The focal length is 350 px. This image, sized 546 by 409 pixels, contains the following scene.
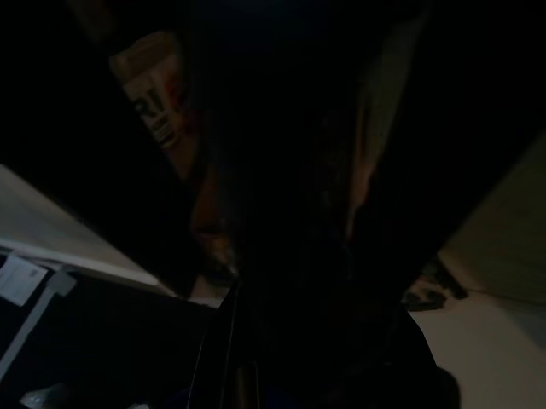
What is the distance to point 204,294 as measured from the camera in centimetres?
67.4

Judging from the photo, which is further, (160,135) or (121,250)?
(160,135)

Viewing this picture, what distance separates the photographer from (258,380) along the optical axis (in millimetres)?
63

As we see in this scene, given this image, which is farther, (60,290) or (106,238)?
(60,290)

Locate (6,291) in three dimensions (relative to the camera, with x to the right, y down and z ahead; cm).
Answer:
(-57.9, 19.9, 74.6)

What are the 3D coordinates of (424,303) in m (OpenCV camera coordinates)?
(0.264, 0.180, 0.594)

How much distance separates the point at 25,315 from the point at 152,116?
0.49m

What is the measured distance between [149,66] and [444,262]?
2.194ft

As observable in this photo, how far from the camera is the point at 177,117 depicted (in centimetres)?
74.1

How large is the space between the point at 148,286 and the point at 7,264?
0.37 meters

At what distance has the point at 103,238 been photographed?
0.47m

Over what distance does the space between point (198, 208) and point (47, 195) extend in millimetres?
256

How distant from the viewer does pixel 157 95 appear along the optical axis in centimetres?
67.7

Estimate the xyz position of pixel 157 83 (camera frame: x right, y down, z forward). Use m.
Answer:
(-0.226, -0.229, 0.675)

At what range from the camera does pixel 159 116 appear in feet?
2.26

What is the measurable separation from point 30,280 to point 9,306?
0.06 m

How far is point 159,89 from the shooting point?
0.68m

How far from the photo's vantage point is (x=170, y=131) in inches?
28.48

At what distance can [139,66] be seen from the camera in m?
0.64

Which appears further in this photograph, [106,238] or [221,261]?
[221,261]

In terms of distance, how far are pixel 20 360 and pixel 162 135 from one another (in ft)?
1.69
